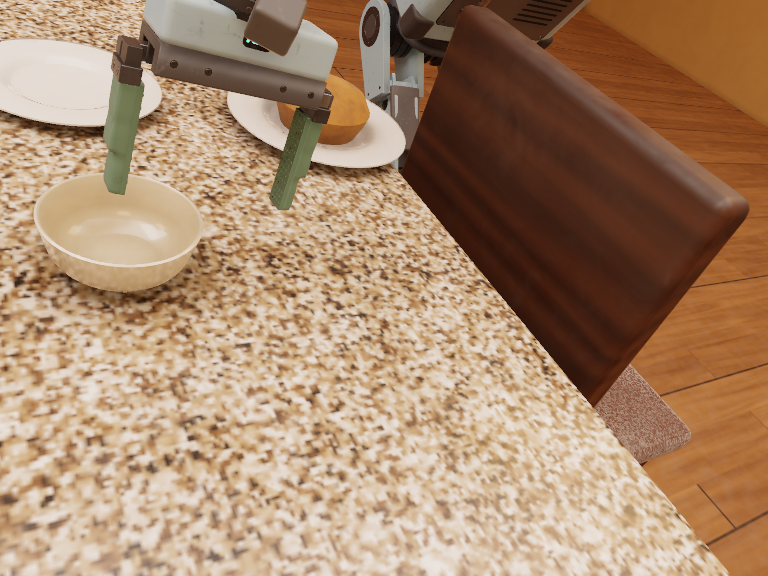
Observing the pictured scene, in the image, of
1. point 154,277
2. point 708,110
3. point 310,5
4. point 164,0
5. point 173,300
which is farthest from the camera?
point 708,110

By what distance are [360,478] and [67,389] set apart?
185mm

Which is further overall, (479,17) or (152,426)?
(479,17)

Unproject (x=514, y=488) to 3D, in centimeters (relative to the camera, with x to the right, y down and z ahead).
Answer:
(8.8, 13.5, 42.4)

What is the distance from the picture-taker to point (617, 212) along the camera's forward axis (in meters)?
0.620

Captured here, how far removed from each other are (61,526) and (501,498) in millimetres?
260

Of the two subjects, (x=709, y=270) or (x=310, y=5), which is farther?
(x=310, y=5)

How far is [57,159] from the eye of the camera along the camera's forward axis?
0.542 meters

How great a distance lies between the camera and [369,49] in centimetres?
127.4

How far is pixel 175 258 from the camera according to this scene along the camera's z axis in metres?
0.426

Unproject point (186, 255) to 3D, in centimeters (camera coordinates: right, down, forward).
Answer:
(-13.8, -2.3, 43.8)

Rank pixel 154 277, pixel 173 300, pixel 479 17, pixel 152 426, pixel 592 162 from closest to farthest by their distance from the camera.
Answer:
pixel 152 426 < pixel 154 277 < pixel 173 300 < pixel 592 162 < pixel 479 17

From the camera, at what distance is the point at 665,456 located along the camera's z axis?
1659 mm

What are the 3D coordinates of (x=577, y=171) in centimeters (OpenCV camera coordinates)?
(20.2, -12.2, 65.7)

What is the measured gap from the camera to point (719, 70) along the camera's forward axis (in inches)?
198.12

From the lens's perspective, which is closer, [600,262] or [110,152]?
[110,152]

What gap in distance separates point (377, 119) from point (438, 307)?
0.323 m

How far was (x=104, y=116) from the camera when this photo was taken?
1.950ft

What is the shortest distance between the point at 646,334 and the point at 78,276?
1.699 ft

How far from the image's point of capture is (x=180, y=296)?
464 mm

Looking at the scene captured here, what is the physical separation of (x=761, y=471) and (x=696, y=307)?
2.422ft

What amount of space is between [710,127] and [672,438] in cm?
391.1

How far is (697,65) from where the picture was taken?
5180mm
